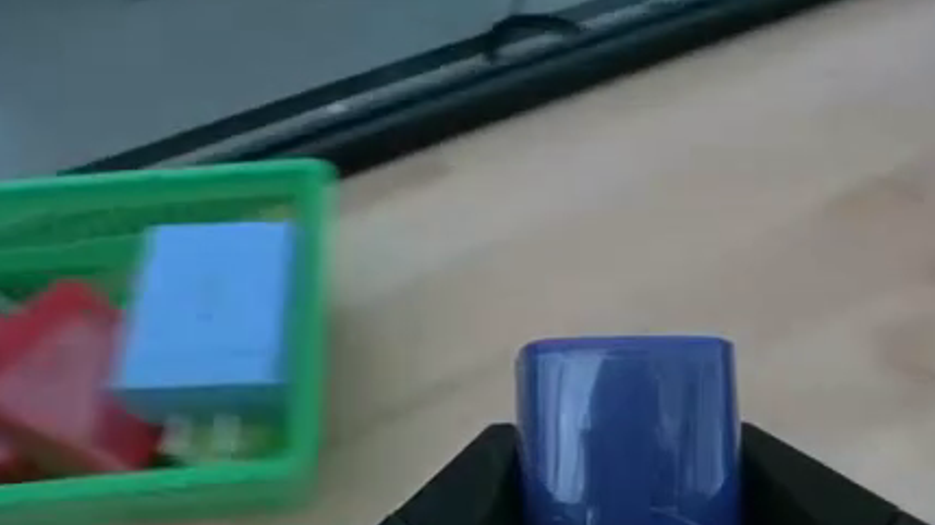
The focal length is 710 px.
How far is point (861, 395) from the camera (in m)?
0.259
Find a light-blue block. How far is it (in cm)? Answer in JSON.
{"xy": [205, 319], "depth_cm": 20.4}
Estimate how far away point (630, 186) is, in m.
0.314
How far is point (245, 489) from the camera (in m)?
0.198
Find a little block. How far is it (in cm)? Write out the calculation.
Pixel: (626, 480)
Edge pixels: (521, 522), (742, 522)
Span in pixels = 742 - 521 = 221 px
True span ~ 2.7 cm
Depth = focal length * true span / span in pixels = 710 * 2.7 / 221 = 8.7 cm
